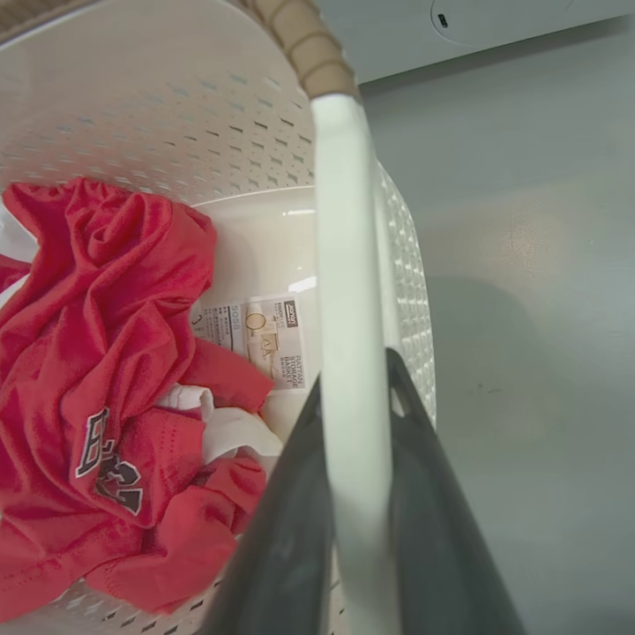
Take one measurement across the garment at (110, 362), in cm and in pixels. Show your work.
True size ≈ 19.9 cm
Edges: (108, 592), (113, 186)
Apparent size = √((113 − 108)² + (592 − 186)²) = 406 px
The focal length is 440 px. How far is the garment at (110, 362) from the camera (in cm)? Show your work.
Distance = focal length × true size ÷ apparent size = 440 × 19.9 ÷ 406 = 21.6 cm
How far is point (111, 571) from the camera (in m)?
0.200
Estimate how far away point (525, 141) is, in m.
0.258
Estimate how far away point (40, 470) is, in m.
0.201
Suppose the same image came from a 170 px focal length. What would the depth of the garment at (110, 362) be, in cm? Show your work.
Distance = focal length × true size ÷ apparent size = 170 × 19.9 ÷ 406 = 8.3 cm
